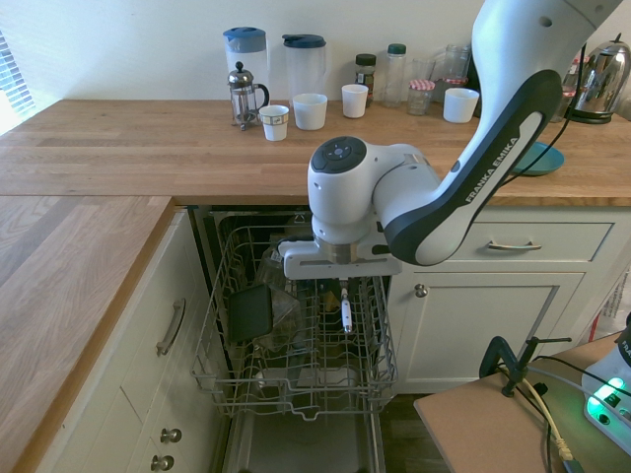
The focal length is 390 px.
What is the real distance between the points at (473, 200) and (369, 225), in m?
0.165
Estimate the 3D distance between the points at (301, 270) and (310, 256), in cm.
4.1
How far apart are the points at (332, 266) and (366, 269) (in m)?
0.057
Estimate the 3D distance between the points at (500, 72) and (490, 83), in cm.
1.3
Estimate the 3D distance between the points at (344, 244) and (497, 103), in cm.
26.3
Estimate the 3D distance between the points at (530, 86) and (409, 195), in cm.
16.8
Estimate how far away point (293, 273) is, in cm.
66.3
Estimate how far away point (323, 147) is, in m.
0.511
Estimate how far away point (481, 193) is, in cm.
44.4
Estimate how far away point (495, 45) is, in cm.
40.1
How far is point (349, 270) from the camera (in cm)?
65.4
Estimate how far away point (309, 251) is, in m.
0.620
